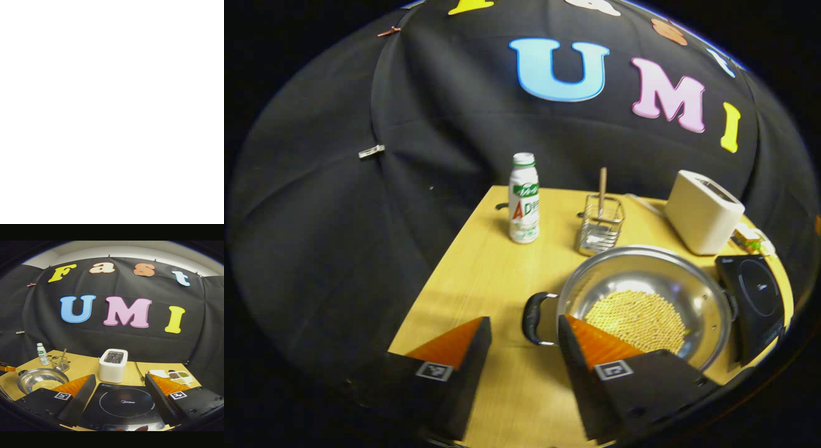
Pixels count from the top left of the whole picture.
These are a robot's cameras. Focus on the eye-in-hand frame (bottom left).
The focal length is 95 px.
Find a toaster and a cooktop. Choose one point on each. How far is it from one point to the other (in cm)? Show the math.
Toaster: at (112, 365), depth ≈ 38.6 cm
Cooktop: at (126, 404), depth ≈ 26.2 cm
Difference across the image ≈ 14.9 cm
Depth difference = 38.6 − 26.2 = 12.4 cm
Straight-line distance = √(difference across the image² + depth difference²) = √(14.9² + 12.4²) = 19.4 cm
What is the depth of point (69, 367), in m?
0.51
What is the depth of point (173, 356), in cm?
75.0
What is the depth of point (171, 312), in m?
0.62
